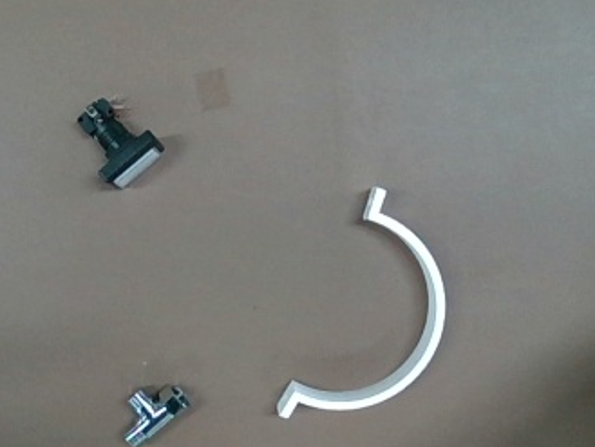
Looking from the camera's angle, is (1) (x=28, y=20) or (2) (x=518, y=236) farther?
(2) (x=518, y=236)

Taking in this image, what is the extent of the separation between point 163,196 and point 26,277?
0.424 ft

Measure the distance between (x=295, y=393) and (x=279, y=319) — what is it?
0.198 feet

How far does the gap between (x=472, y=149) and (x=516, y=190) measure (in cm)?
4.8

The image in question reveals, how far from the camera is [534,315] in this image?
58.0 centimetres

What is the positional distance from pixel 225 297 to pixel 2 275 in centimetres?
18.1

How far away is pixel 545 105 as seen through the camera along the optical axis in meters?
0.576

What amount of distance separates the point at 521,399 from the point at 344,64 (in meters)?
0.303

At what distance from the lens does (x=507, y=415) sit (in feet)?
1.905

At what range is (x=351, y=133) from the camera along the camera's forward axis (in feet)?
1.847

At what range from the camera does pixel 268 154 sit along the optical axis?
0.557 meters

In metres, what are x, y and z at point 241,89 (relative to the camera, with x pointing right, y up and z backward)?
(-0.044, 0.103, -0.554)

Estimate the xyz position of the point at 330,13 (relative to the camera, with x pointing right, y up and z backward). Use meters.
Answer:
(0.023, 0.159, -0.559)

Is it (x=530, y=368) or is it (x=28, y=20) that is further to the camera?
(x=530, y=368)

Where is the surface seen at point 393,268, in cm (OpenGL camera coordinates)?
(7.5, -3.7, -56.8)

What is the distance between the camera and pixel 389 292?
569mm

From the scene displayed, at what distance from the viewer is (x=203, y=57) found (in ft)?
1.807

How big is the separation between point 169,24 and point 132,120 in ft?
0.255

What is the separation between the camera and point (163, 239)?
0.552 m

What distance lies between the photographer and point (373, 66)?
56.3cm
